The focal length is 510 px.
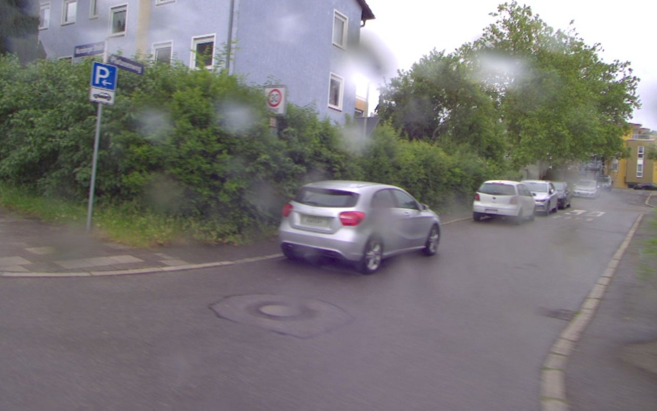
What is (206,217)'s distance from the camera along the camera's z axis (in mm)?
9900

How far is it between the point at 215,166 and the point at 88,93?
107 inches

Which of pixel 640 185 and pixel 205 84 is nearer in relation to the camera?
pixel 205 84

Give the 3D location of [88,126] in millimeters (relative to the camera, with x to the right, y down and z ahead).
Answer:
(-4538, -1428, 9609)

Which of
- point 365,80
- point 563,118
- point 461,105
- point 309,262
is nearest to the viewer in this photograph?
point 309,262

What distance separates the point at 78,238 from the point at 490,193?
1367 cm

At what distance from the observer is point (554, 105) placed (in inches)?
1887

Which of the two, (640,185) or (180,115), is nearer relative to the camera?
(180,115)

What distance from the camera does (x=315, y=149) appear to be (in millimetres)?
12146

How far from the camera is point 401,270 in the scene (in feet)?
30.1

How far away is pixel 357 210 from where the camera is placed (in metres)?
8.31

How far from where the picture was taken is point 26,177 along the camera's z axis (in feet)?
38.2

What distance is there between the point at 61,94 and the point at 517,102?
138 ft

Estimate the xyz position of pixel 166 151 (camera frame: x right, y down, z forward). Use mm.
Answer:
(-2929, -941, 9185)

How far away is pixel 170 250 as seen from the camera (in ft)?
28.5

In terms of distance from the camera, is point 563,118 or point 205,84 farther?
point 563,118

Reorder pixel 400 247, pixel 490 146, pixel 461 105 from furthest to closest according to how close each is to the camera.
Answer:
pixel 490 146 > pixel 461 105 > pixel 400 247

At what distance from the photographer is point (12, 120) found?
1170 cm

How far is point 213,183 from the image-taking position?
31.9ft

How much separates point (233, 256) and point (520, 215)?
12.0 m

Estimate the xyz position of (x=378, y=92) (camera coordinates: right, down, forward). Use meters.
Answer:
(2.62, -5.70, 26.52)

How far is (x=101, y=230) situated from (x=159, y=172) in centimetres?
143

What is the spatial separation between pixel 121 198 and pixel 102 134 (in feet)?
4.55
